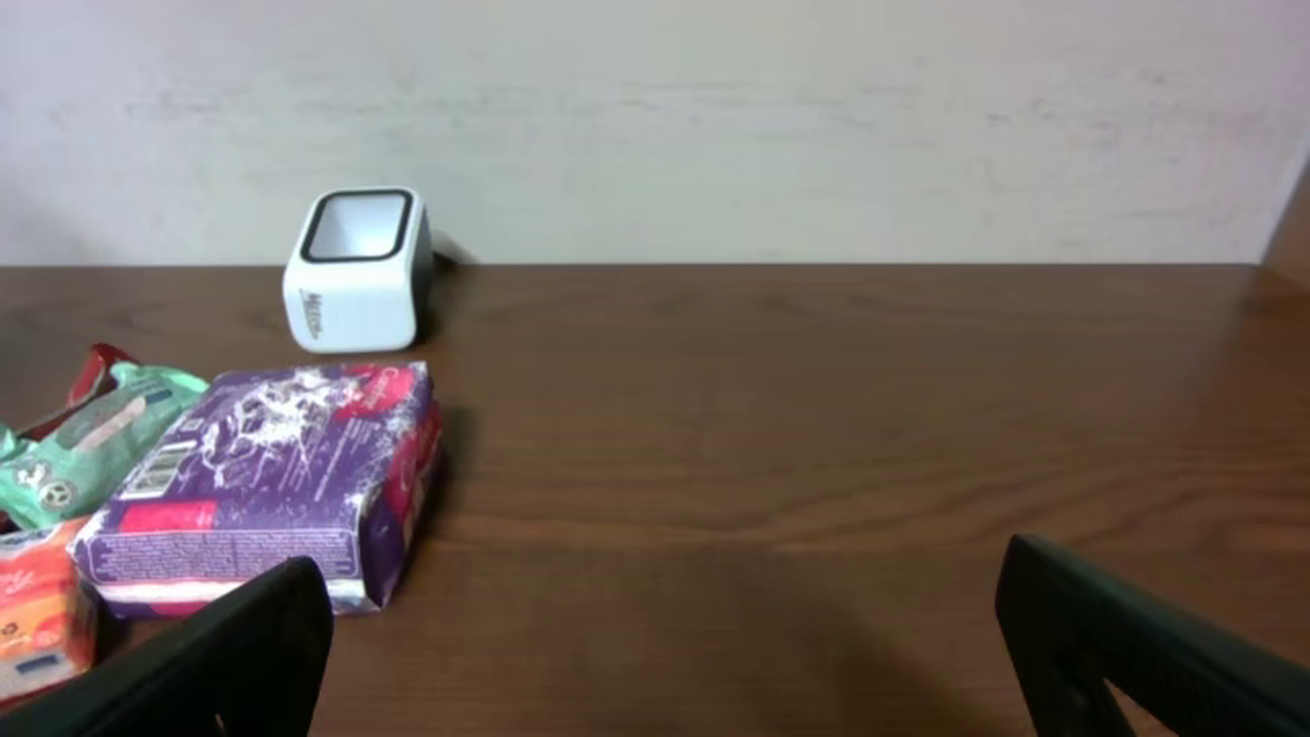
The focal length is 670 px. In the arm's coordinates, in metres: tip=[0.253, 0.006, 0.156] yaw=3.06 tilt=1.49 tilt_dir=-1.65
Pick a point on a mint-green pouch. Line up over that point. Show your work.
Mint-green pouch: pixel (66, 469)
Going straight down, the gripper lands: below the image
Error right in the image: about -0.284 m
Error up in the image: about 0.184 m
Image right, in the arm's axes = (cos(yaw), sin(yaw)) = (cos(3.06), sin(3.06)) = (-0.997, 0.082)
Image up, in the arm's axes = (-sin(yaw), cos(yaw)) = (-0.082, -0.997)
Move = error right * image right + error up * image up = -0.284 * (-0.997, 0.082) + 0.184 * (-0.082, -0.997) = (0.268, -0.207) m
New position = tip + move = (0.253, 0.006) + (0.268, -0.207) = (0.521, -0.201) m
Distance to move = sqrt(0.268^2 + (-0.207)^2) = 0.339 m
Lined up before moving (within 0.02 m)? 0.339 >= 0.02, so no
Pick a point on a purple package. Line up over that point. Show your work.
Purple package: pixel (283, 471)
Going straight down, the gripper lands: below the image
Error right in the image: about -0.158 m
Error up in the image: about 0.158 m
Image right, in the arm's axes = (cos(yaw), sin(yaw)) = (cos(3.06), sin(3.06)) = (-0.997, 0.082)
Image up, in the arm's axes = (-sin(yaw), cos(yaw)) = (-0.082, -0.997)
Move = error right * image right + error up * image up = -0.158 * (-0.997, 0.082) + 0.158 * (-0.082, -0.997) = (0.145, -0.170) m
New position = tip + move = (0.253, 0.006) + (0.145, -0.170) = (0.398, -0.164) m
Distance to move = sqrt(0.145^2 + (-0.170)^2) = 0.223 m
Lined up before moving (within 0.02 m)? 0.223 >= 0.02, so no
